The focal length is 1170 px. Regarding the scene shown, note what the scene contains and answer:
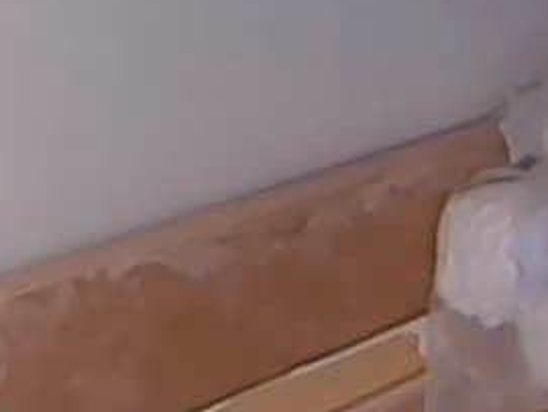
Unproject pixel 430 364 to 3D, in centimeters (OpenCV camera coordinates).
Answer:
(22.4, 22.5, 167.0)

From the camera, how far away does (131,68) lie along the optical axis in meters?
1.314

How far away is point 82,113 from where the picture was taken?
4.297 feet

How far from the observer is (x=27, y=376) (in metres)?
1.333

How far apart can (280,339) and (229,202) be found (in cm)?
22.4

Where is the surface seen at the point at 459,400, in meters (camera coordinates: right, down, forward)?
(0.253, 0.265, 1.596)

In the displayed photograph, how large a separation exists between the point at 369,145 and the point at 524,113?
0.230 m

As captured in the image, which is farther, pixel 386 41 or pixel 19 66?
pixel 386 41

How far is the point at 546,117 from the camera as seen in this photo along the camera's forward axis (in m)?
1.572

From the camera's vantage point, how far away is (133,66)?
4.316 feet

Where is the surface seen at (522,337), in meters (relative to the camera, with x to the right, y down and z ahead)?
(0.351, 0.185, 1.642)

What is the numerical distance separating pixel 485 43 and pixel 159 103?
0.458 m

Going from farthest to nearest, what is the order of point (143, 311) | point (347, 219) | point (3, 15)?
1. point (347, 219)
2. point (143, 311)
3. point (3, 15)

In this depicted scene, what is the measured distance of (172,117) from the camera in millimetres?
1350

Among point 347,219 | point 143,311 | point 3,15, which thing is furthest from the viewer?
point 347,219

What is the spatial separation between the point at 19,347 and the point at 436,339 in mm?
632

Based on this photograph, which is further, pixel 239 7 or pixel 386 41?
pixel 386 41

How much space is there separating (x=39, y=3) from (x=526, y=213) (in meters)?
0.676

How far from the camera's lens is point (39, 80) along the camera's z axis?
4.218ft

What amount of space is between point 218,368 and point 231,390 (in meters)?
0.038

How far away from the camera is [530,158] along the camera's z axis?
158.0 centimetres

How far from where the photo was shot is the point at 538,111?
1.570m
